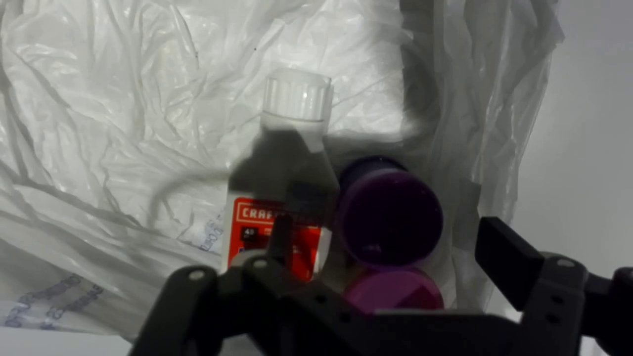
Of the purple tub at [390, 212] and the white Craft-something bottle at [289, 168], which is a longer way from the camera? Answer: The white Craft-something bottle
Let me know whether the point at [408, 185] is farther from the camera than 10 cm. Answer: Yes
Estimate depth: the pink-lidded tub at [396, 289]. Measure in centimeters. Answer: 17.9 cm
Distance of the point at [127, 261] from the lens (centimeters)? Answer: 21.5 cm
